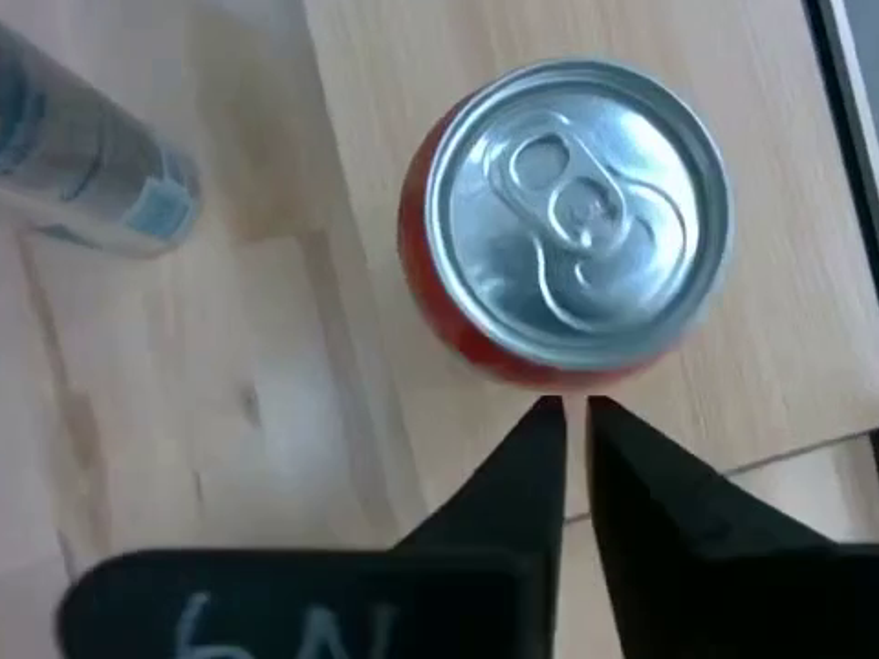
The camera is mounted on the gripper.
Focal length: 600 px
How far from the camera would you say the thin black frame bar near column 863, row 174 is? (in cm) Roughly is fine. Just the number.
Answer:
27
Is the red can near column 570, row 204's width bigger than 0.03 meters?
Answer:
Yes.
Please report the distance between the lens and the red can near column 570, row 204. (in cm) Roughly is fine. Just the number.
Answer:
10
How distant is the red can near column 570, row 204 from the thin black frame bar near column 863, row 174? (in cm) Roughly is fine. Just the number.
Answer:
23
